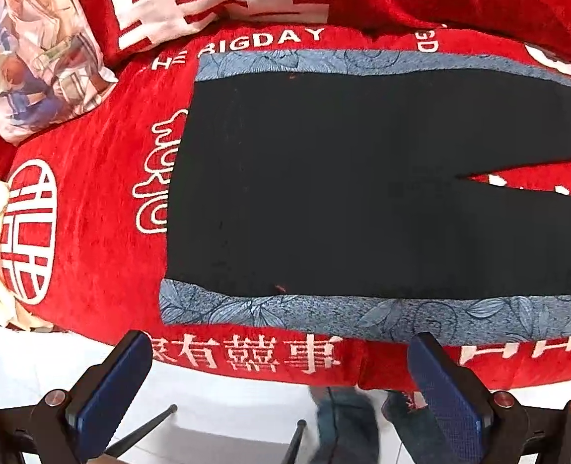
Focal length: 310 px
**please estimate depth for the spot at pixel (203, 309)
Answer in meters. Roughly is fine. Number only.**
0.29

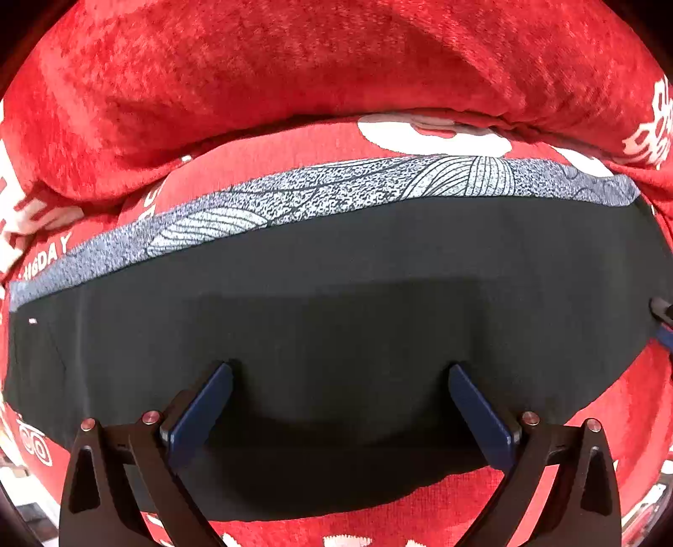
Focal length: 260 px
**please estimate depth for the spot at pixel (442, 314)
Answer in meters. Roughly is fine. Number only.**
0.12

